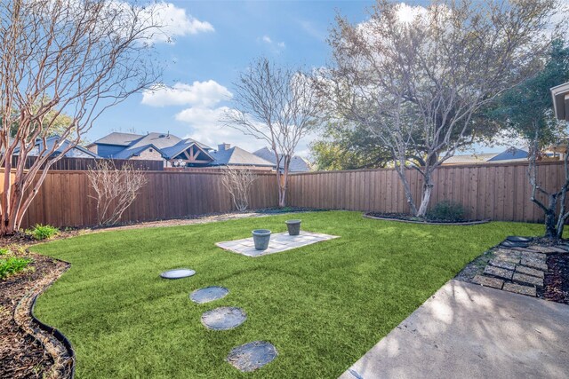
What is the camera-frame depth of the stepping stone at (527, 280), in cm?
274.8
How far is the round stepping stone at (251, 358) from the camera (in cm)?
159.1
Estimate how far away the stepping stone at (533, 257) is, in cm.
347.0
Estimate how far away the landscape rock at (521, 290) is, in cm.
255.1
